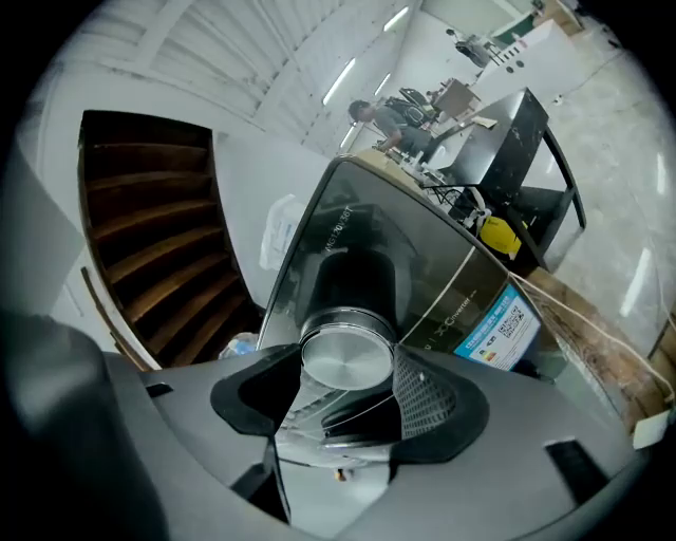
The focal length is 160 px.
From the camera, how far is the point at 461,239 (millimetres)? 78 mm.
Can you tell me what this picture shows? A fisheye view from a gripper shows its dark jaws around a round silver knob on a glossy black microwave-like appliance, with dark shelves on the left and a person in the workshop-like room behind.
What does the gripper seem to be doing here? It seems to be gripping or about to turn the round silver knob on the black appliance.
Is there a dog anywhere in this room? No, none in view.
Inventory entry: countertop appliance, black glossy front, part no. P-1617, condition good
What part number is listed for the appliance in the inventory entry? P-1617
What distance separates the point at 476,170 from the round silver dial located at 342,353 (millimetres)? roughly 639 mm
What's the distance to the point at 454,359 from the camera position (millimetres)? Looks like 61 mm.
